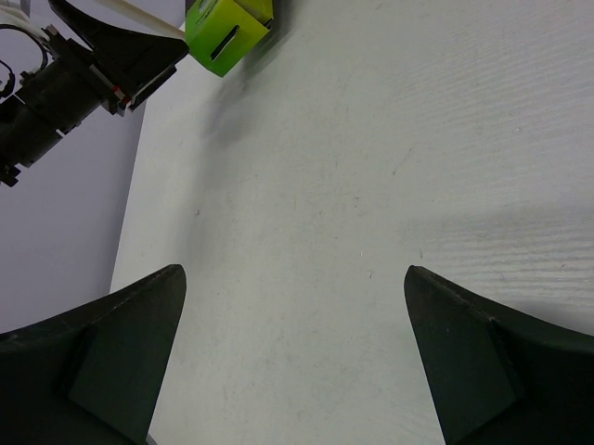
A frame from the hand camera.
How far is the spot at pixel 402,363 from me, looking through this camera?
0.207 m.

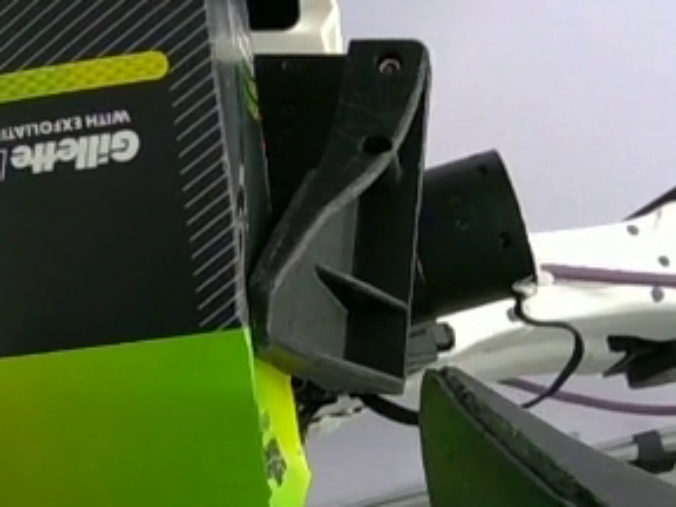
How far is the spot at pixel 569,482 from me, looking through this camera?
0.099 m.

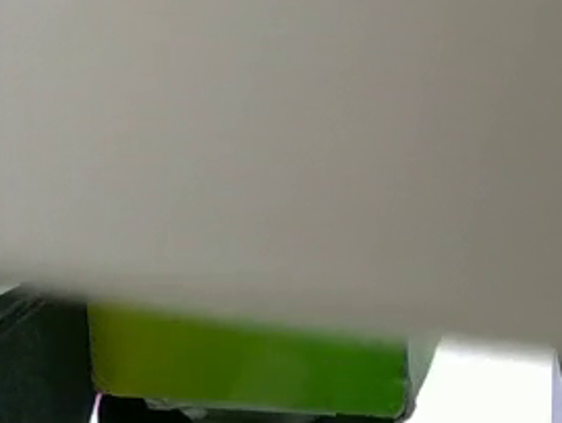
How far is the spot at pixel 229,365 from me, looking through this camera?
0.120 m.

